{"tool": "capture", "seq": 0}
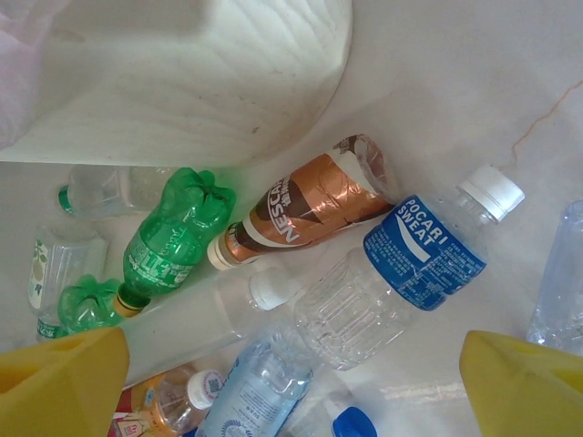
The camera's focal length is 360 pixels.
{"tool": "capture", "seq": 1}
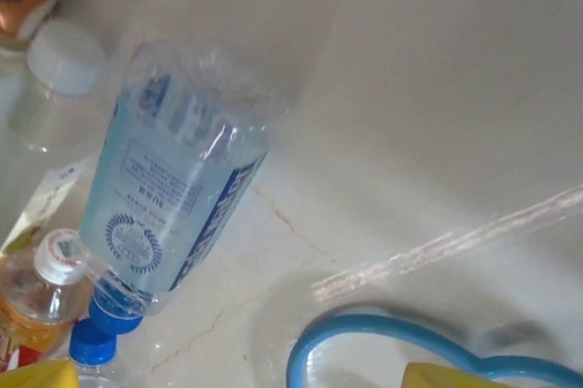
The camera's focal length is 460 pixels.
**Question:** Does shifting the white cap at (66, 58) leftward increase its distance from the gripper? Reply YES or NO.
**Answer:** YES

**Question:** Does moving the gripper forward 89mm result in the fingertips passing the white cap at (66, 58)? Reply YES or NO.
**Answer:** NO

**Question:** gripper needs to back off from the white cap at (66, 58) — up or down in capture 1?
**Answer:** Down

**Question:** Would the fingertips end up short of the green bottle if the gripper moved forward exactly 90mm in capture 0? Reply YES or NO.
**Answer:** YES

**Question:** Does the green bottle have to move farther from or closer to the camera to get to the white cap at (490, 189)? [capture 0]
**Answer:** Closer

